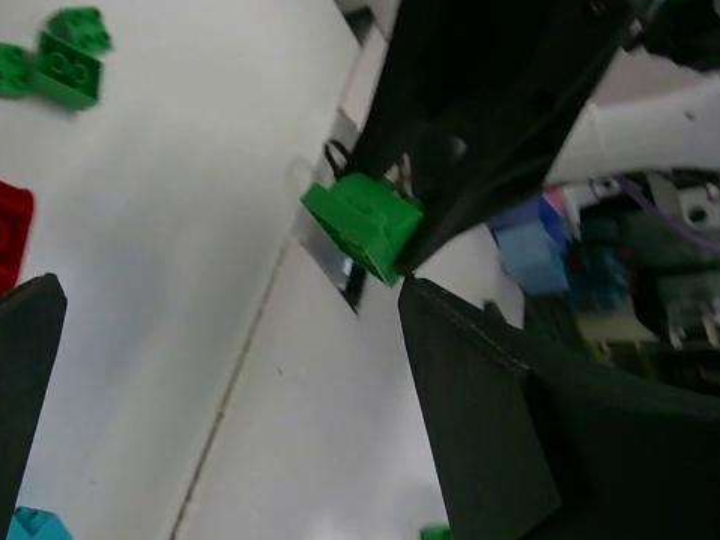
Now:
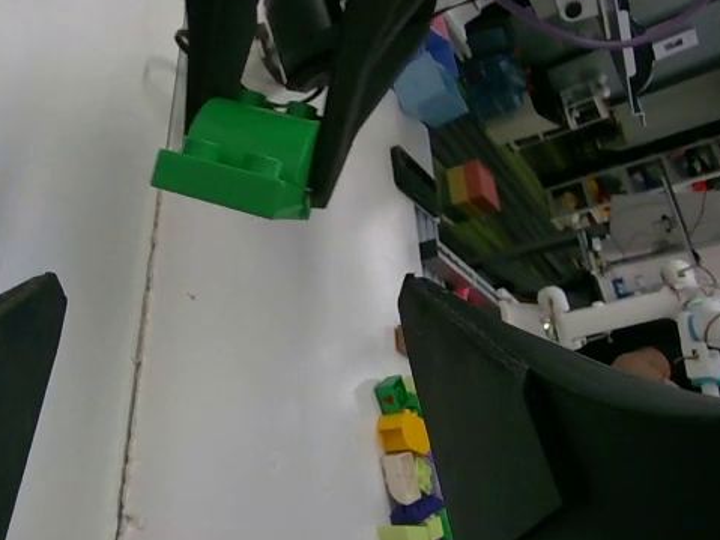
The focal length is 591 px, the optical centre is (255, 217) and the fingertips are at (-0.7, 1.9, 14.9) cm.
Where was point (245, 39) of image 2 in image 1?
[398, 150]
